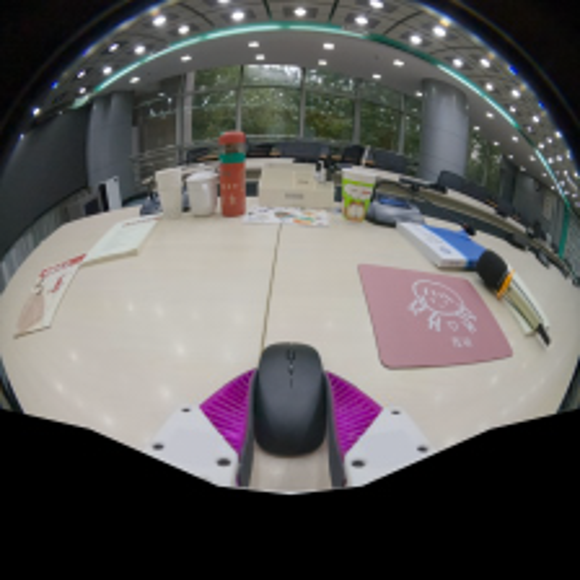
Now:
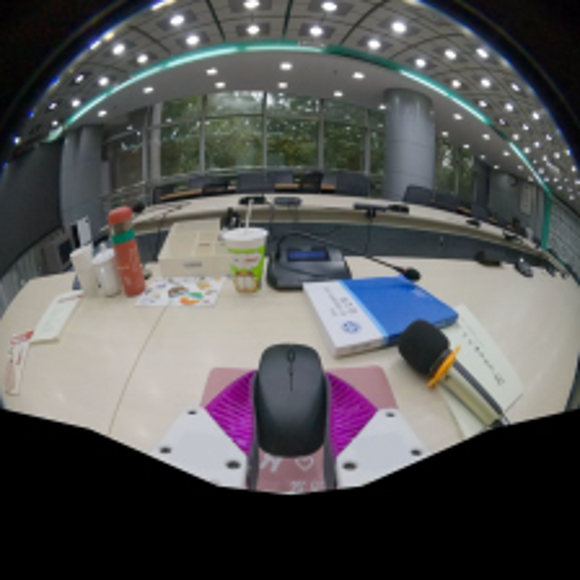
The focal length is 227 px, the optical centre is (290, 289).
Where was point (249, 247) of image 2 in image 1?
[366, 181]
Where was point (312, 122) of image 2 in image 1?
[345, 100]
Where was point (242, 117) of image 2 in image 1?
[277, 89]
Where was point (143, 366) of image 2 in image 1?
[285, 262]
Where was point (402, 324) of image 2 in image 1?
[476, 254]
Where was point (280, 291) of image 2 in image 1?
[378, 225]
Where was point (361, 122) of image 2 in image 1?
[395, 105]
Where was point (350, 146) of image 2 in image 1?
[382, 126]
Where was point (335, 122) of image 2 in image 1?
[369, 102]
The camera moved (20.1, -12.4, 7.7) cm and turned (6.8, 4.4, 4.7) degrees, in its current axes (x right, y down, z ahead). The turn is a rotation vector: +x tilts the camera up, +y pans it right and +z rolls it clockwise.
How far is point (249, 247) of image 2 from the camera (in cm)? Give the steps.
In image 1: (366, 181)
Lens distortion: too large to triangulate
Estimated depth ≈ 43.2 cm
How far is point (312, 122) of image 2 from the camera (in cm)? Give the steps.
In image 1: (345, 100)
Lens distortion: too large to triangulate
Estimated depth ≈ 423.0 cm
